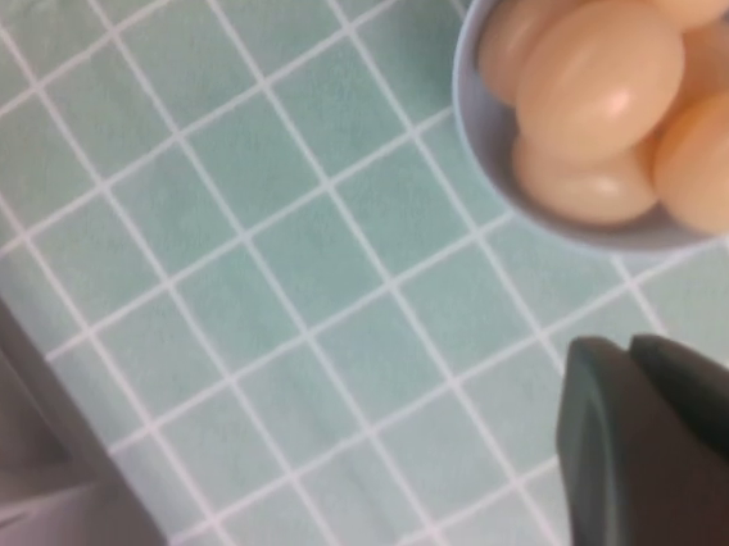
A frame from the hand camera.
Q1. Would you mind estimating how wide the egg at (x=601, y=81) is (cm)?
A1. 4.2

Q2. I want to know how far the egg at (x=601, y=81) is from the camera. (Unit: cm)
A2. 22.3

